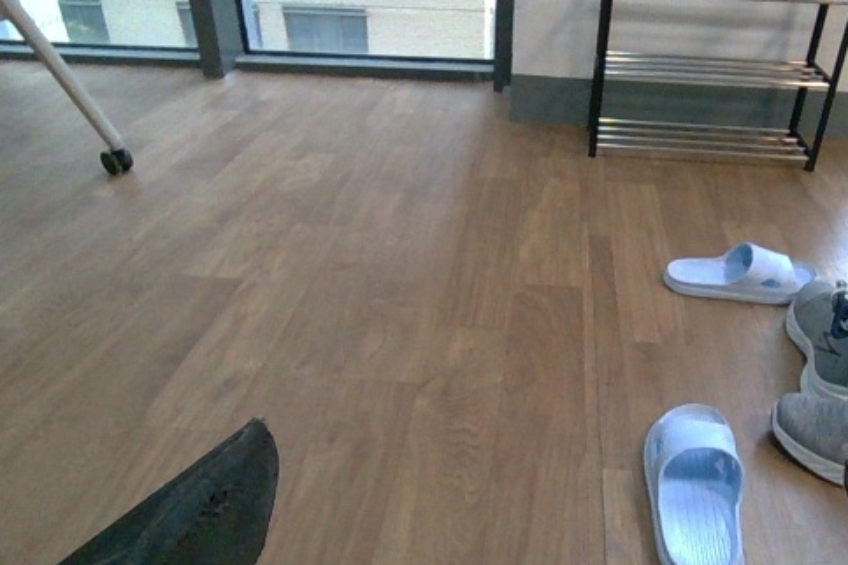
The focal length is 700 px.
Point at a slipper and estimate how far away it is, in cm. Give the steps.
Location: (694, 493)
Edge pixels: (649, 501), (742, 499)
Span in pixels = sqrt((742 - 649)^2 + (501 - 499)^2) = 93 px
True span ≈ 9.7 cm
Distance from the camera = focal length * true span / span in pixels = 700 * 9.7 / 93 = 73.0 cm
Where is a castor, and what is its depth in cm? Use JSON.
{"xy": [114, 160], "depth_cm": 148.8}
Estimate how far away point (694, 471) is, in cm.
74.9
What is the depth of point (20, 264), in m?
1.177
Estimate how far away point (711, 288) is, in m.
1.099
